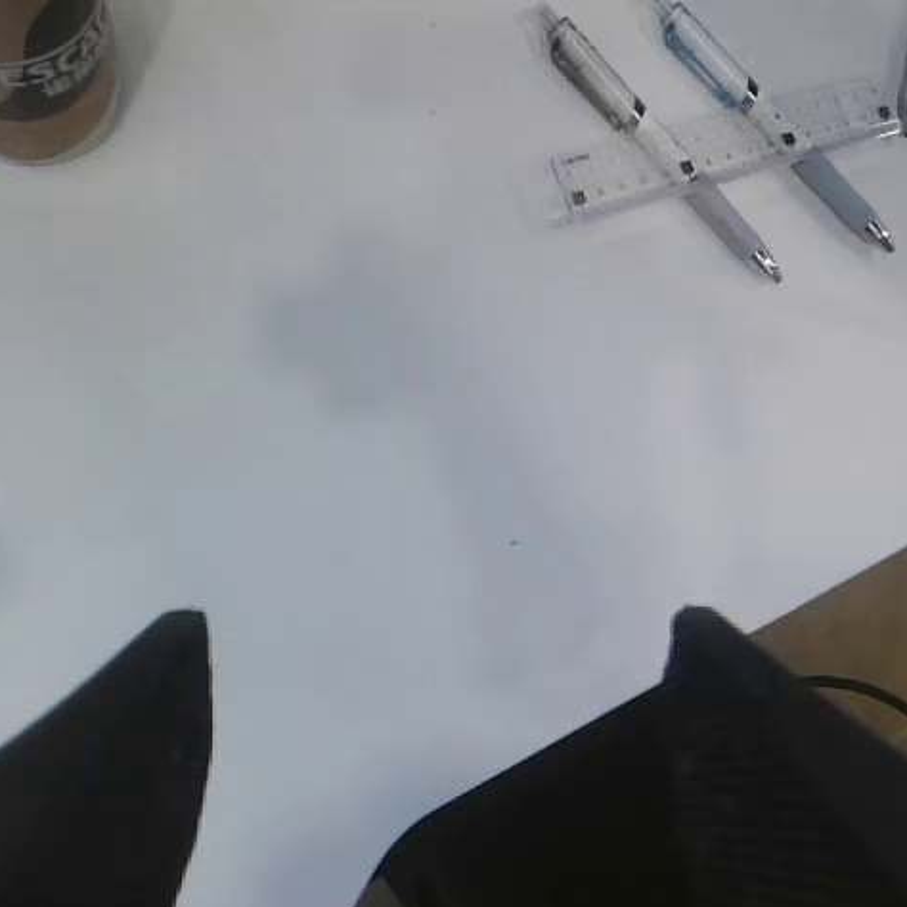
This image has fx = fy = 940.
How big is the sideways gap from the hand to the ruler, and which way? I need it in m. Right: 0.123 meters.
How far must the end effector move forward until its tips are level with the ruler? I need it in m. 0.308 meters.
Find: distance between gripper tips and the bottle. I need it in m. 0.240 meters.
Robot, how far up or down in your own frame do you need to shift to line up with the ruler? I need it in m. Up: 0.039 meters.
